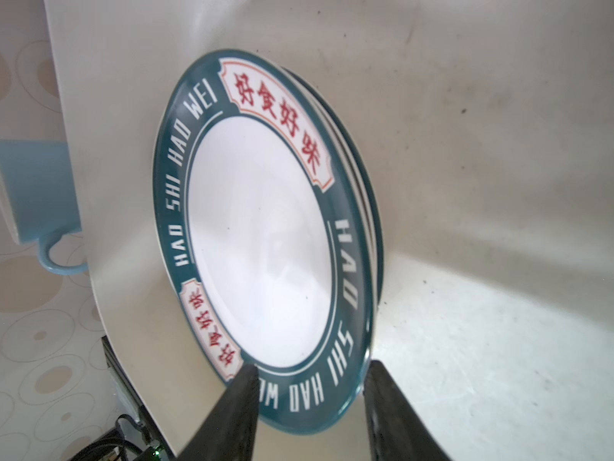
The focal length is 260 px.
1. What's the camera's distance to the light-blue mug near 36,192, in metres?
0.209
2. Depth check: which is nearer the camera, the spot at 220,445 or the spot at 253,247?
spot at 220,445
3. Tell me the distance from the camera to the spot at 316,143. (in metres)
0.096
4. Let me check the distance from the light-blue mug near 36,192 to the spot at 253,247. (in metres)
0.197
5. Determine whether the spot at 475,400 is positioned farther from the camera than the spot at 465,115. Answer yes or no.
yes
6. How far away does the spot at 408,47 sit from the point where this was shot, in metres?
0.098
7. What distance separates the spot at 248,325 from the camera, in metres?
0.165
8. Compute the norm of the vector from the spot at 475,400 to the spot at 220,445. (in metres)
0.110
